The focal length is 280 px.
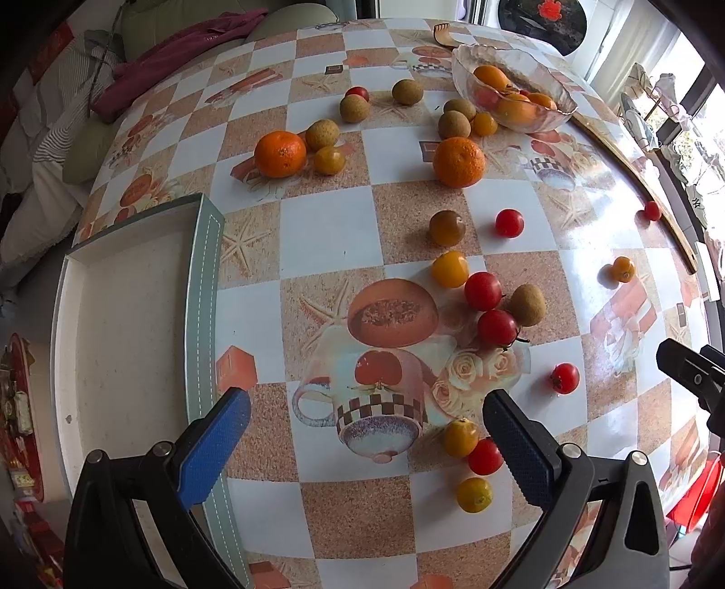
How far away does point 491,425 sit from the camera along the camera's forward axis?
0.316 ft

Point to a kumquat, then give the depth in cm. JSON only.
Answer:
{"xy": [460, 436], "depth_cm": 13.1}

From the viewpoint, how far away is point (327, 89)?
21.7cm

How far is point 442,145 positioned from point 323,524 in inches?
10.04

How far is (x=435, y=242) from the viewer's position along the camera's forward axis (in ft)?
0.56

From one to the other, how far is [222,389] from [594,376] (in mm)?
252

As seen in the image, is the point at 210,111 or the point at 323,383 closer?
the point at 323,383

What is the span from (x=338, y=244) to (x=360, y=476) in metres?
0.14

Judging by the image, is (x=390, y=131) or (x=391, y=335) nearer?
(x=391, y=335)

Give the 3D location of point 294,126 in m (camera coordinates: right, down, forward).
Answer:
(-0.062, -0.163, 0.205)

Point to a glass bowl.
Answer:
(539,119)

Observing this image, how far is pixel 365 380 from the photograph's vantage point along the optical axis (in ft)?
0.51

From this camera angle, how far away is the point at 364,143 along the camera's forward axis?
19.5 centimetres

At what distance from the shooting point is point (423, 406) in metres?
0.15

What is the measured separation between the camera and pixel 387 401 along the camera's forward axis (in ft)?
0.49

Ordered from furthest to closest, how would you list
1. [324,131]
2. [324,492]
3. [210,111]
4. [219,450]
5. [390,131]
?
[210,111]
[390,131]
[324,131]
[324,492]
[219,450]

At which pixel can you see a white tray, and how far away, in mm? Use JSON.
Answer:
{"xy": [205, 290], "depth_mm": 153}

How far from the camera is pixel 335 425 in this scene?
14.9 cm

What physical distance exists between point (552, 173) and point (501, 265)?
0.12 m

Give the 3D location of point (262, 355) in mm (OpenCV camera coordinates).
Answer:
(-62, 28, 160)

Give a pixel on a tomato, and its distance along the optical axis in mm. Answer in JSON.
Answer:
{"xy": [485, 456], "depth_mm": 127}
